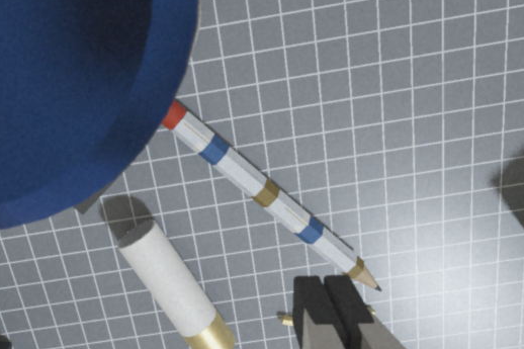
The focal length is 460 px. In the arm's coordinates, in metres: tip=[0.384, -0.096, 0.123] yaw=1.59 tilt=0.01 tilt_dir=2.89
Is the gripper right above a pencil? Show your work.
Pencil: at (266, 194)
Spot straight below the gripper: (276, 198)
Gap right in the image ≈ -0.004 m
Gap up in the image ≈ 0.002 m
Image right, in the arm's axes = (cos(yaw), sin(yaw)) = (cos(1.59), sin(1.59)) = (-0.019, 1.000)
Image up, in the arm's axes = (-sin(yaw), cos(yaw)) = (-1.000, -0.019)
Move = gap right × image right + gap up × image up = -0.004 × (-0.019, 1.000) + 0.002 × (-1.000, -0.019) = (-0.002, -0.004) m
Target = tip + move = (0.384, -0.096) + (-0.002, -0.004) = (0.382, -0.100) m
Distance to move = √((-0.002)² + (-0.004)²) = 0.004 m
Lined up (within 0.02 m)? 0.004 < 0.02, so yes
